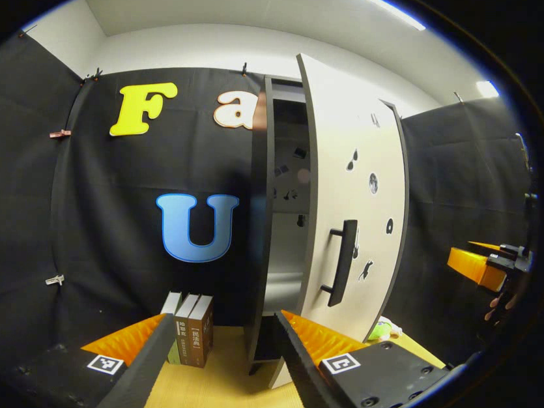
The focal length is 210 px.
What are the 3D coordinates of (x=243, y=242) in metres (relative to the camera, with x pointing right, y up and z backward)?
(-0.114, -0.184, -0.851)

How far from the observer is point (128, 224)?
66.8 cm

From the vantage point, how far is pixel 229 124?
83.6 cm

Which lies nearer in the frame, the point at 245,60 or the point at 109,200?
the point at 109,200

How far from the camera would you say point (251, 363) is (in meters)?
0.420

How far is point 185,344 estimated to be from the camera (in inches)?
17.68

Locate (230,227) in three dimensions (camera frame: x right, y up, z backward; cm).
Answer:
(-16.8, -11.0, -83.1)

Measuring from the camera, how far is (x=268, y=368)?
0.493 meters

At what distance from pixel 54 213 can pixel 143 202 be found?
0.403 m

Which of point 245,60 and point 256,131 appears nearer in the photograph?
point 256,131

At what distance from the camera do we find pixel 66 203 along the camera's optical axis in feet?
1.728

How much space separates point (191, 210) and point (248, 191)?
0.249 meters

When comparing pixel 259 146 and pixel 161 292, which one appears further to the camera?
pixel 161 292

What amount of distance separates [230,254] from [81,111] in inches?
39.72

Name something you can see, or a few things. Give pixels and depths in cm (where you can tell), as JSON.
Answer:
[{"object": "cabinet", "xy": [264, 240], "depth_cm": 42.1}, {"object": "dark bar handle", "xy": [344, 261]}]

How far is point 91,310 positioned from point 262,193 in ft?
3.156

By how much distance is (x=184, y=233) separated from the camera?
2.491ft

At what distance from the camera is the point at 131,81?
655 millimetres
